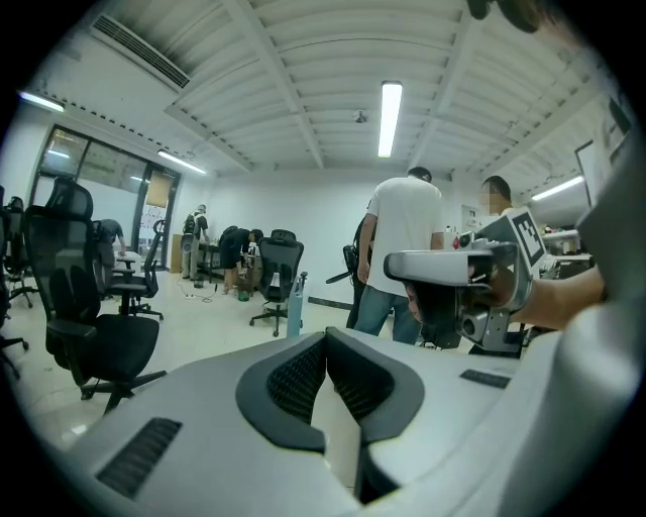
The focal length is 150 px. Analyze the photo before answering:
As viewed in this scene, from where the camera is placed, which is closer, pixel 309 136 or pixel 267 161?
pixel 309 136

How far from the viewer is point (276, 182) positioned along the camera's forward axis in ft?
10.12

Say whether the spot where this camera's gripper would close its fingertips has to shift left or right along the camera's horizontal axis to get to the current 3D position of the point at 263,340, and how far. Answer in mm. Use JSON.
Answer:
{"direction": "left", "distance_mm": 648}

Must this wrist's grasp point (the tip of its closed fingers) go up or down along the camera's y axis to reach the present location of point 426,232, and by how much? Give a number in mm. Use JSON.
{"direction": "up", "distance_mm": 179}

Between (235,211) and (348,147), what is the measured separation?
2826 millimetres

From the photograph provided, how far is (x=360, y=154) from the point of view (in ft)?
8.25

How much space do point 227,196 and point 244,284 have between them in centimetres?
234.5

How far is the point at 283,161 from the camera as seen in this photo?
118.60 inches

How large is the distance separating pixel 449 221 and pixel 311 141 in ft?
8.97

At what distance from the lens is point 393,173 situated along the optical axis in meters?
2.58

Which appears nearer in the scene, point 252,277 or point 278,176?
point 252,277

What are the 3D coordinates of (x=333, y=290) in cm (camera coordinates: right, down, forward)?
(16.9, 66.6, 277.3)

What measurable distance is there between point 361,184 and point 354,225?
2.716 feet

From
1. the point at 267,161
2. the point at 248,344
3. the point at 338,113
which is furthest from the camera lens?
the point at 267,161

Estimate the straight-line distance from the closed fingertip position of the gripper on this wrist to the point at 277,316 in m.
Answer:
1.97

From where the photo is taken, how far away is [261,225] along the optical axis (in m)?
3.08

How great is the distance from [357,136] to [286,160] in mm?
1665

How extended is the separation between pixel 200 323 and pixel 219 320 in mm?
240

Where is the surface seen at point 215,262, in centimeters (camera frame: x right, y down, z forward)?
(-250.1, 17.5, 306.1)

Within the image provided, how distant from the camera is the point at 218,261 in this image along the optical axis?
3077 mm

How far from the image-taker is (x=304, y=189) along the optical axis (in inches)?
115.59

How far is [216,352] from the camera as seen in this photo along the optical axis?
1.05m

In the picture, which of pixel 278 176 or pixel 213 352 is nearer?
pixel 213 352

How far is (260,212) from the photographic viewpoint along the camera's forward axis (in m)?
3.11

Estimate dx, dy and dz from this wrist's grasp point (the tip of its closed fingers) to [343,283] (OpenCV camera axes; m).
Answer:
(0.343, 0.473, 2.624)

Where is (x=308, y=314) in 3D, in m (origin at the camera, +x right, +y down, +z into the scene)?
(-0.252, 0.944, 2.284)

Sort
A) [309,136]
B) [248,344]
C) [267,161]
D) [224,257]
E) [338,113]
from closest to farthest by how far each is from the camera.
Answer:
[248,344] → [338,113] → [309,136] → [224,257] → [267,161]
